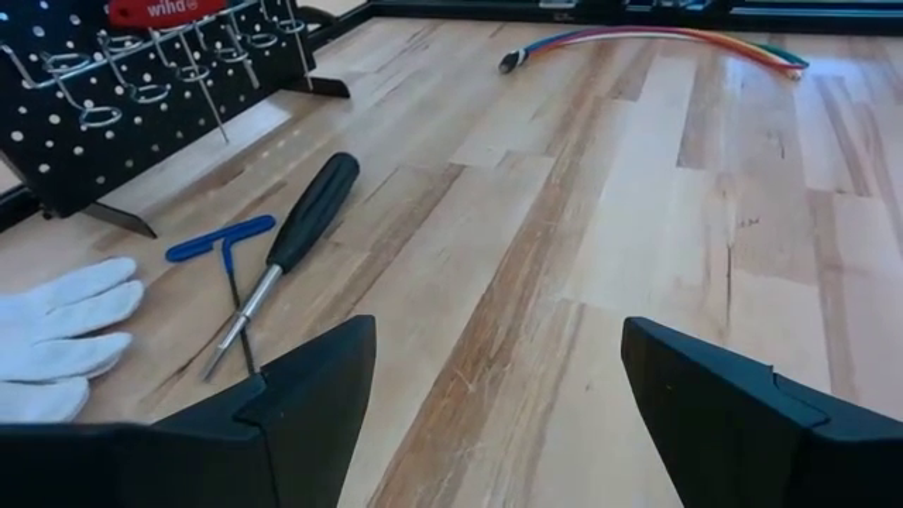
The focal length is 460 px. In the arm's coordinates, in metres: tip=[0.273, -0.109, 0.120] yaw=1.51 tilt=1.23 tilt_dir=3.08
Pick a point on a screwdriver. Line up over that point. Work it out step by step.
Screwdriver: pixel (305, 226)
Where the gripper would land: below the picture
Offset right in the picture ≈ -0.116 m
Offset up in the picture ≈ 0.186 m
Picture right, in the arm's axes = (cos(yaw), sin(yaw)) = (cos(1.51), sin(1.51)) = (0.061, 0.998)
Picture up, in the arm's axes = (-sin(yaw), cos(yaw)) = (-0.998, 0.061)
Move = offset right × picture right + offset up × picture up = -0.116 × (0.061, 0.998) + 0.186 × (-0.998, 0.061) = (-0.193, -0.104) m
New position = tip + move = (0.273, -0.109) + (-0.193, -0.104) = (0.080, -0.213) m
Length of the move = √((-0.193)² + (-0.104)²) = 0.219 m
Already lined up (within 0.02 m)? 0.219 ≥ 0.02, so no
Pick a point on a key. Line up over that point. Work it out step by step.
Key: pixel (219, 243)
Where the gripper would land: below the picture
Offset right in the picture ≈ -0.189 m
Offset up in the picture ≈ 0.199 m
Picture right, in the arm's axes = (cos(yaw), sin(yaw)) = (cos(1.51), sin(1.51)) = (0.061, 0.998)
Picture up, in the arm's axes = (-sin(yaw), cos(yaw)) = (-0.998, 0.061)
Move = offset right × picture right + offset up × picture up = -0.189 × (0.061, 0.998) + 0.199 × (-0.998, 0.061) = (-0.210, -0.176) m
New position = tip + move = (0.273, -0.109) + (-0.210, -0.176) = (0.063, -0.285) m
Length of the move = √((-0.210)² + (-0.176)²) = 0.274 m
Already lined up (within 0.02 m)? 0.274 ≥ 0.02, so no
